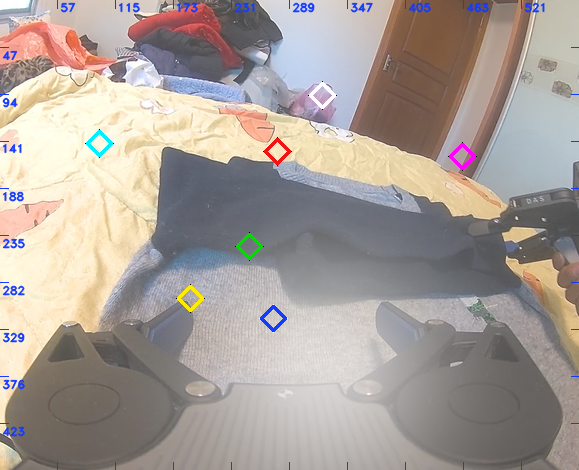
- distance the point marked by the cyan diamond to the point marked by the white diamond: 70.8 in
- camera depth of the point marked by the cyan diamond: 10.0 in
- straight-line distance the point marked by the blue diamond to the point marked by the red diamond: 11.0 in
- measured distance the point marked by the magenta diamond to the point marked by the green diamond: 99.6 in
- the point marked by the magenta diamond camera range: 81.9 in
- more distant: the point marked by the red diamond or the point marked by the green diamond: the point marked by the red diamond
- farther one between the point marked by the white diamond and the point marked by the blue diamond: the point marked by the white diamond
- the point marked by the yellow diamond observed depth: 5.7 in
